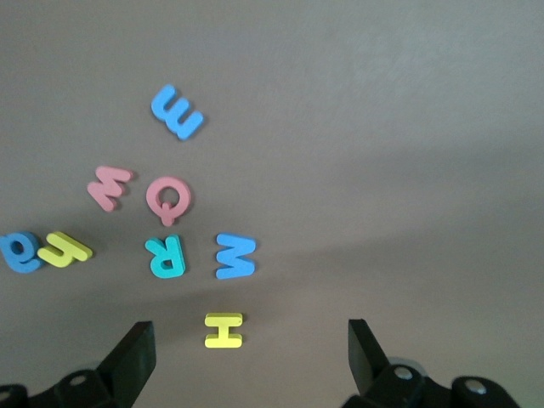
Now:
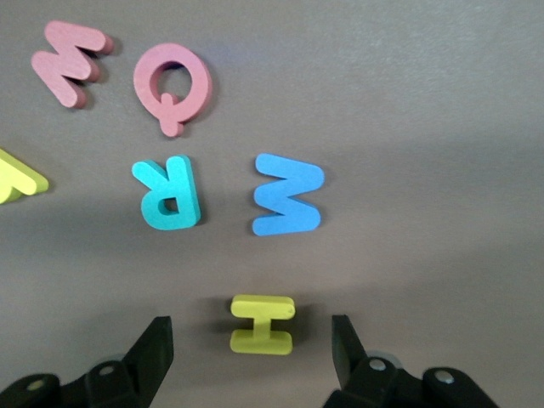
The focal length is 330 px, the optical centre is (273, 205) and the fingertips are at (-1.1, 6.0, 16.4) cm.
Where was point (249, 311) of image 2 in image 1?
[215, 322]
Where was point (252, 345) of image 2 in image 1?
[218, 343]
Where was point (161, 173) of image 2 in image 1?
[162, 246]
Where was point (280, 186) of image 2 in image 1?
[231, 251]
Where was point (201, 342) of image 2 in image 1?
[187, 341]
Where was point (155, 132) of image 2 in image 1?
[158, 222]
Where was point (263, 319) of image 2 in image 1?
[223, 326]
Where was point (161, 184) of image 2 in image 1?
[162, 252]
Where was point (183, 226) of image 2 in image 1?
[175, 275]
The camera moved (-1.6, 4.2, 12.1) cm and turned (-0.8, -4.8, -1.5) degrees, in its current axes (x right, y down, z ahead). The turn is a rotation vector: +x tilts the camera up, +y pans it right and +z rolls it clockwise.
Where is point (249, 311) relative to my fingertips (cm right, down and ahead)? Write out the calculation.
Same point in image 1: (215, 322)
Lens distortion: small
Corrected for the turn = (215, 322) rotated by (0.8, 4.8, 1.5) degrees = (240, 314)
Parallax in x = 240 - 249 = -9 px, too small to triangulate
Depth by eye ~ 16.3 cm
Right of the camera = (x - centre x) * depth / focal length = (249 - 273) * 16.3 / 330 = -1.2 cm
Down from the camera = (y - centre y) * depth / focal length = (311 - 205) * 16.3 / 330 = 5.2 cm
From the fingertips = (right, down, depth) - fingertips = (-1.2, 5.2, 16.3) - (-1.1, 6.0, 16.4) = (-0.1, -0.8, -0.1) cm
If I closed now, would that point be between the fingertips? yes
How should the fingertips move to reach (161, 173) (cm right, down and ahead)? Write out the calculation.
Same point in image 1: (162, 246)
Lens distortion: small
Corrected for the turn = (162, 246) rotated by (0.8, 4.8, 1.5) degrees = (191, 238)
Parallax in y = 238 - 173 = 65 px
Pixels from centre = 238 - 205 = 33 px
Depth = (focal length * move down - pixels from centre * move ahead) / parallax = (330 * 4.2 - 33 * 12.1) / 65 = (1386 - 399.3) / 65 = 986.7 / 65 = 15.2 cm
Right of the camera = (x - centre x) * depth / focal length = (161 - 273) * 15.2 / 330 = -5.2 cm
Down from the camera = (y - centre y) * depth / focal length = (173 - 205) * 15.2 / 330 = -1.5 cm
From the fingertips = (right, down, depth) - fingertips = (-5.2, -1.5, 15.2) - (-1.1, 6.0, 16.4) = (-4.1, -7.5, -1.2) cm
If I closed now, would that point be between the fingertips? no
